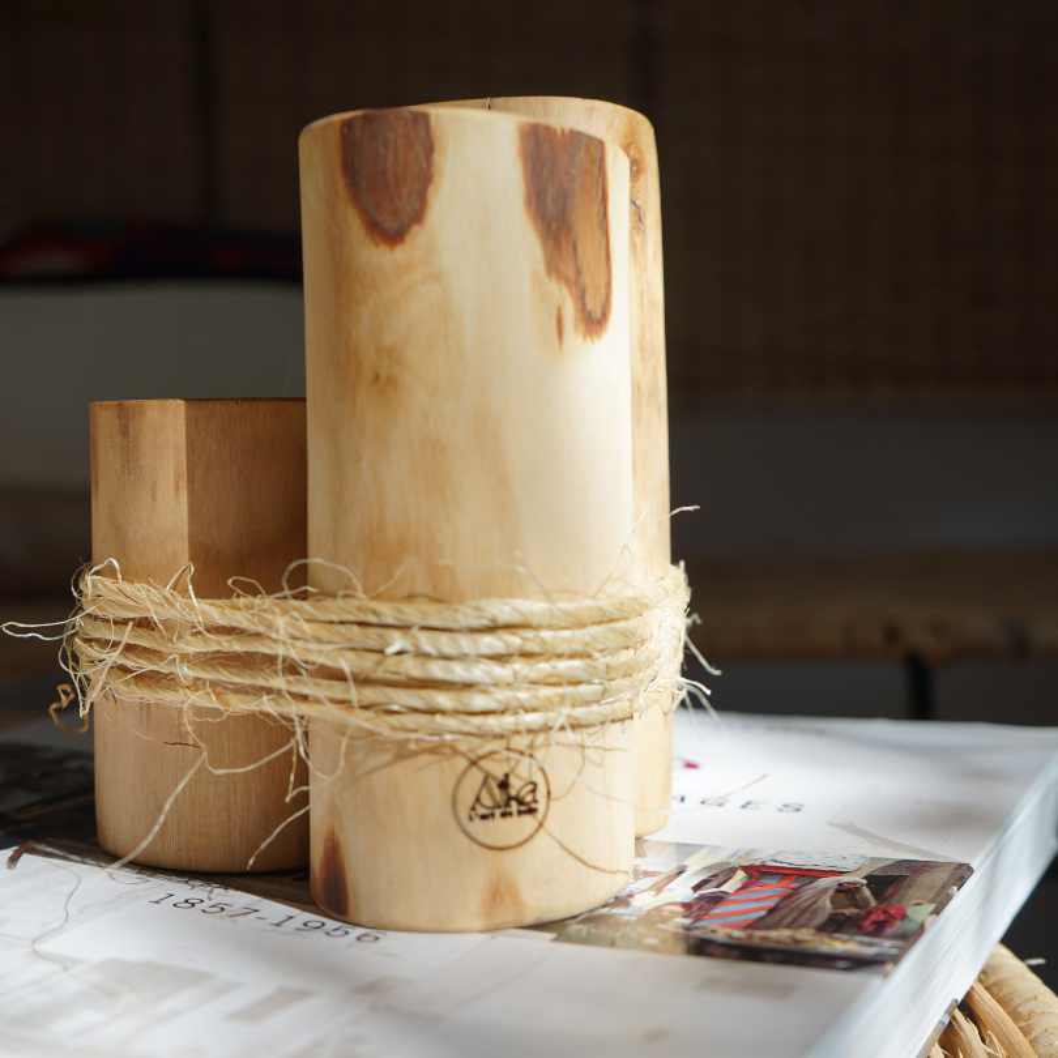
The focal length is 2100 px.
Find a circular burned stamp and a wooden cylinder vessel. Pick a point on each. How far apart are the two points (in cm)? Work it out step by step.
Circular burned stamp: at (502, 800), depth ≈ 43.1 cm
Wooden cylinder vessel: at (470, 480), depth ≈ 42.5 cm
Difference across the image ≈ 6.6 cm
Depth difference = 43.1 − 42.5 = 0.6 cm
Distance = √(difference across the image² + depth difference²) = √(6.6² + 0.6²) = 6.6 cm
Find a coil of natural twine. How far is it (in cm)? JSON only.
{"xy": [380, 655], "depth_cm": 42.7}
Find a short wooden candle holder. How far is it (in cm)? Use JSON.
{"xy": [224, 533], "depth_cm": 47.1}
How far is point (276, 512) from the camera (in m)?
0.473
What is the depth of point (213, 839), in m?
0.475
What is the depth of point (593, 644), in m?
0.436
